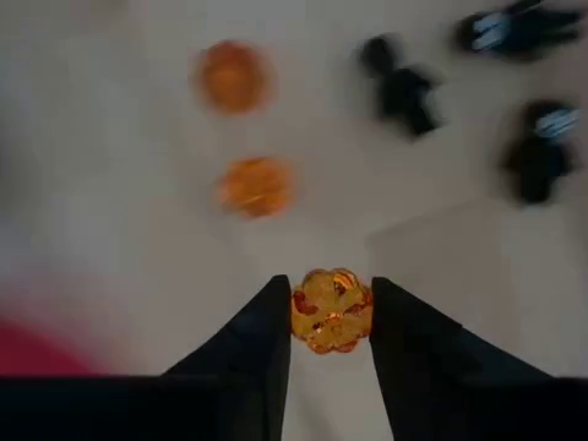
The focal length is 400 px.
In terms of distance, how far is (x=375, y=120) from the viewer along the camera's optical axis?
0.452ft

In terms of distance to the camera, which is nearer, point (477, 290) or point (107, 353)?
point (477, 290)

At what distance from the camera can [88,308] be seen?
171mm

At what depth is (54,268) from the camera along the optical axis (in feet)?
0.547

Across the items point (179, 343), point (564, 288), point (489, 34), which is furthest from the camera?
point (179, 343)

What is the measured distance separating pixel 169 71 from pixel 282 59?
1.57 inches

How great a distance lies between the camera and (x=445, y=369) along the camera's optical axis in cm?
6.0

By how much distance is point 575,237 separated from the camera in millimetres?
144

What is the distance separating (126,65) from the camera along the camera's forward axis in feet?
0.457

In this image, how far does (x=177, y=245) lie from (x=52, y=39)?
86mm

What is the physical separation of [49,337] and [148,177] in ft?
0.306

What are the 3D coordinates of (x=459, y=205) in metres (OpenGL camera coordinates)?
(0.060, 0.006, -0.144)

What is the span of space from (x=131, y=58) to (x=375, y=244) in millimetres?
111

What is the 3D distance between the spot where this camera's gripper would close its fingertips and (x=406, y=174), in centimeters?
5.8

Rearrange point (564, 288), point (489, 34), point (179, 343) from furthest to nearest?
point (179, 343), point (564, 288), point (489, 34)

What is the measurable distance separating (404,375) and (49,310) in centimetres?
16.2

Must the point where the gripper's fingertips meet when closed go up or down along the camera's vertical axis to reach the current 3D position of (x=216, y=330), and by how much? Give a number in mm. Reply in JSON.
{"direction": "down", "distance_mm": 28}

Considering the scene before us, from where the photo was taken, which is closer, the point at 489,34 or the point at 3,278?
the point at 489,34

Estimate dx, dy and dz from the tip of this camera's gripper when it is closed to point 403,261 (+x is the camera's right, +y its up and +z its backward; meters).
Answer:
(0.033, 0.003, -0.044)

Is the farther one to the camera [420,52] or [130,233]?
[130,233]

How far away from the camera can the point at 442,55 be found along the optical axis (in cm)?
13.0

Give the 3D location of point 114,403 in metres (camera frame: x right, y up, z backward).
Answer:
(-0.016, -0.017, -0.035)

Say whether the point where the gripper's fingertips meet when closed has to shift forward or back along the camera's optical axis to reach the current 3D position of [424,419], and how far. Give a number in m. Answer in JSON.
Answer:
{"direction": "back", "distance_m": 0.041}

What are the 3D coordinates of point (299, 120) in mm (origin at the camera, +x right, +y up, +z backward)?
(2, 35, -140)

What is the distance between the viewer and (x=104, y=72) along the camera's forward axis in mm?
141

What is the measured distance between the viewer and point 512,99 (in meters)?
0.132

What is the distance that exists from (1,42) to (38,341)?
0.405 ft
